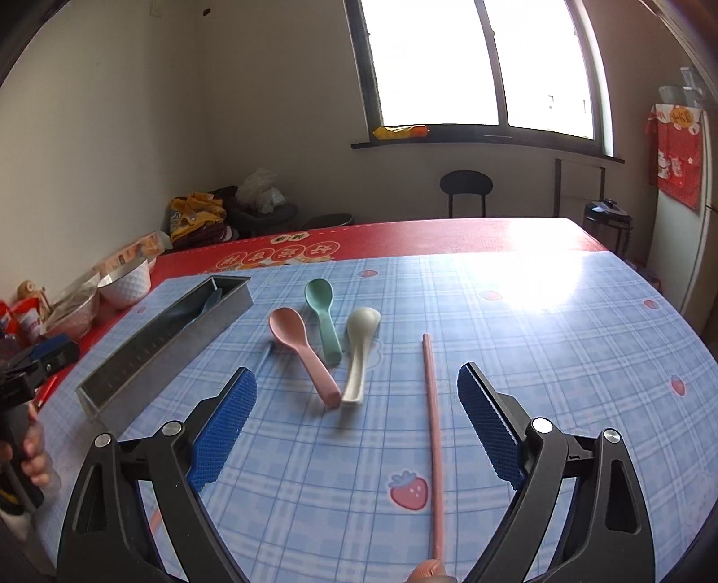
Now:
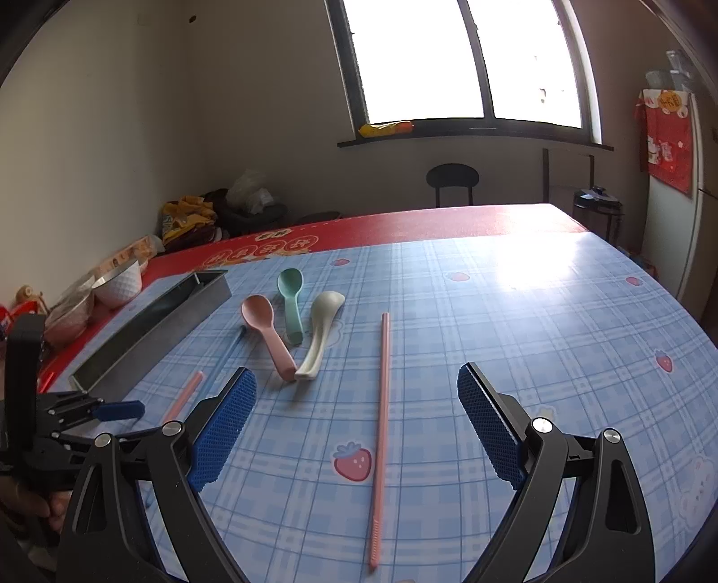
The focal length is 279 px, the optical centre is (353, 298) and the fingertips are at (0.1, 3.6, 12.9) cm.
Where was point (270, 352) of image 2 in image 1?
[310, 373]
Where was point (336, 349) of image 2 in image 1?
[378, 372]
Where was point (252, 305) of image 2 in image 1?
[281, 318]
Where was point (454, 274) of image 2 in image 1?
[486, 292]
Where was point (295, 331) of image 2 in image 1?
[333, 350]
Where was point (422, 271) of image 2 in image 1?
[455, 289]
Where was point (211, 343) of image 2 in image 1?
[235, 358]
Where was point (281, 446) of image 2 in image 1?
[331, 477]
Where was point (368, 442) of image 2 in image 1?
[422, 471]
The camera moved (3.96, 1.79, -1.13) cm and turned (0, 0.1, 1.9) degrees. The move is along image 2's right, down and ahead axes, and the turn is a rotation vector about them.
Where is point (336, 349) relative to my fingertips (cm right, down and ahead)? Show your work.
Same point in image 1: (378, 372)
Lens distortion: small
Corrected for the turn = (378, 372) rotated by (0, -0.1, -1.9) degrees = (380, 371)
Disparity in x = 380 − 336 = 44 px
Pixels from centre = 380 − 353 = 27 px
Depth = (focal length × move right − pixels from centre × move ahead) ÷ disparity = (279 × 3.96 − 27 × (-1.13)) ÷ 44 = (1104.84 − (-30.51)) ÷ 44 = 1135.35 ÷ 44 = 25.8 cm
Right of the camera = (x − centre x) × depth ÷ focal length = (336 − 353) × 25.8 ÷ 279 = -1.6 cm
Down from the camera = (y − centre y) × depth ÷ focal length = (349 − 298) × 25.8 ÷ 279 = 4.7 cm
From the fingertips = (right, down, depth) − fingertips = (-1.6, 4.7, 25.8) − (0.1, 3.6, 12.9) = (-1.7, 1.1, 12.9) cm
Between the fingers? no
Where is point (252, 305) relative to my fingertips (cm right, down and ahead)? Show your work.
Same point in image 1: (281, 318)
Lens distortion: too large to triangulate
Estimated depth ≈ 32.0 cm
Right of the camera ≈ -12.1 cm
Down from the camera ≈ 0.8 cm
From the fingertips = (right, down, depth) − fingertips = (-12.1, 0.8, 32.0) − (0.1, 3.6, 12.9) = (-12.2, -2.8, 19.1) cm
Between the fingers? no
